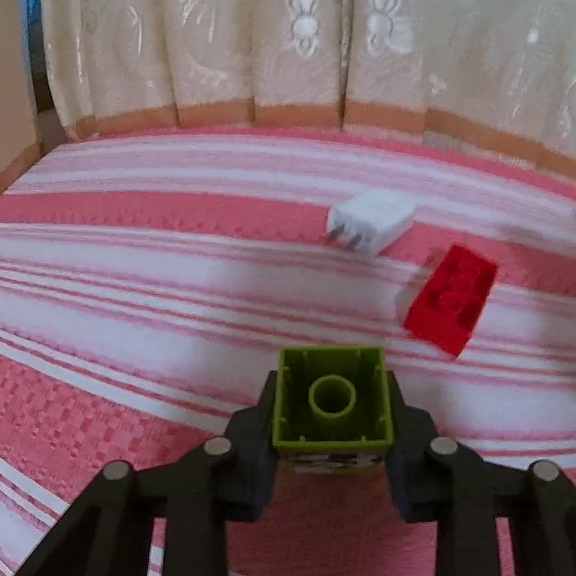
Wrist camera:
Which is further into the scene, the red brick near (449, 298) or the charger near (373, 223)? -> charger
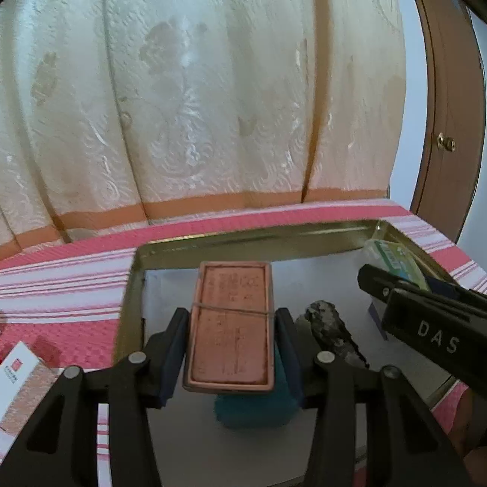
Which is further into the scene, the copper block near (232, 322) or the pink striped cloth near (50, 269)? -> pink striped cloth
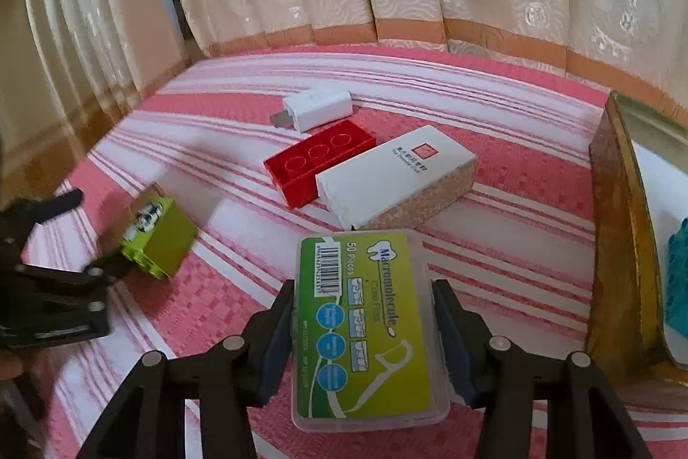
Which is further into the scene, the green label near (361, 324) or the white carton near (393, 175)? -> white carton
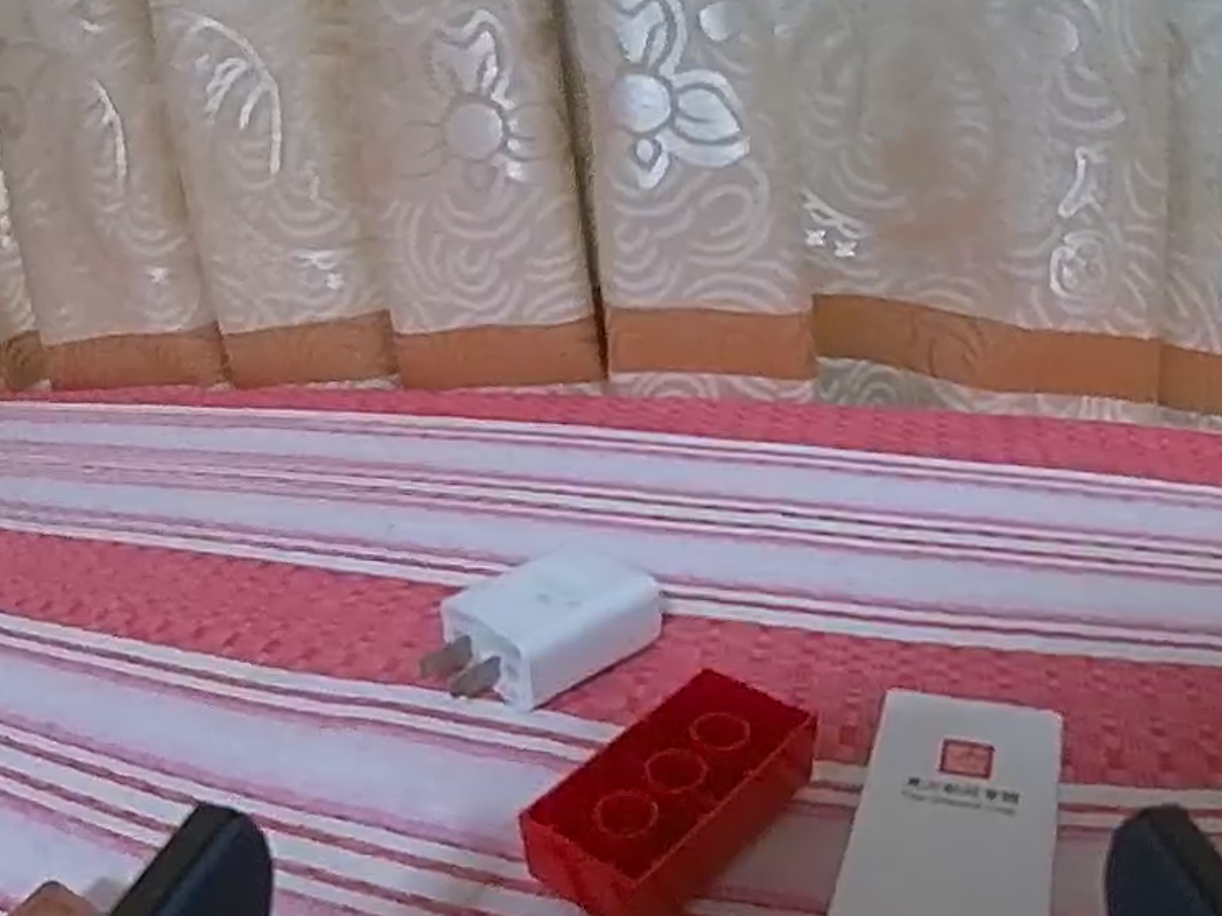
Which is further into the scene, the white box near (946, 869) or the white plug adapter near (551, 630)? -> white plug adapter
